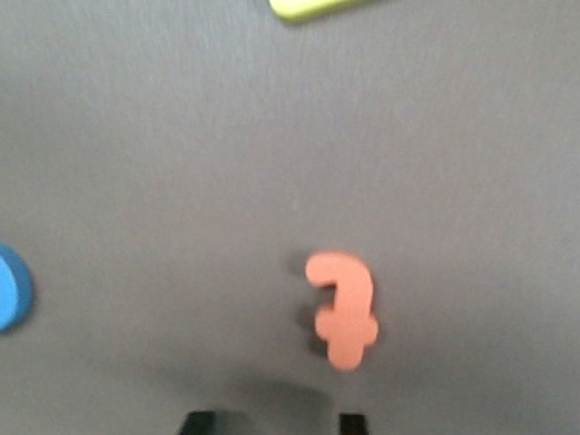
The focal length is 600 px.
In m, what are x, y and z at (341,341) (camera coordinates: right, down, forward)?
(0.014, 0.033, 0.157)

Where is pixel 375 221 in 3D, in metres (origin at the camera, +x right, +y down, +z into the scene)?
(0.023, 0.001, 0.162)

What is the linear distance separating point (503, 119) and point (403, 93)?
0.03 meters

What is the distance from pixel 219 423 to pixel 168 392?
17 millimetres

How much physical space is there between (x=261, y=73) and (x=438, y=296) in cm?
7.7

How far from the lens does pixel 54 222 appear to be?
0.17 metres

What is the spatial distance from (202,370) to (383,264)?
0.192 ft

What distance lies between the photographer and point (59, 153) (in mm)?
165

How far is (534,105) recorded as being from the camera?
0.16 metres

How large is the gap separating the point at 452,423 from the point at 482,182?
2.68 inches

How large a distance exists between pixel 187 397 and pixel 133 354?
1.9 cm

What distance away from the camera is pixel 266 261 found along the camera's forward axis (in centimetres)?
16.4

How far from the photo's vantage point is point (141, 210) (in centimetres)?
16.5

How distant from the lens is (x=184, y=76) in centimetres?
16.1

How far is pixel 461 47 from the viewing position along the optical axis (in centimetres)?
15.7

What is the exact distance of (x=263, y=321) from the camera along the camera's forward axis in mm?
165

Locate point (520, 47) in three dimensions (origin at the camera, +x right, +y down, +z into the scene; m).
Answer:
(0.061, -0.045, 0.156)

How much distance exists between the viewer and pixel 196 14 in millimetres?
160
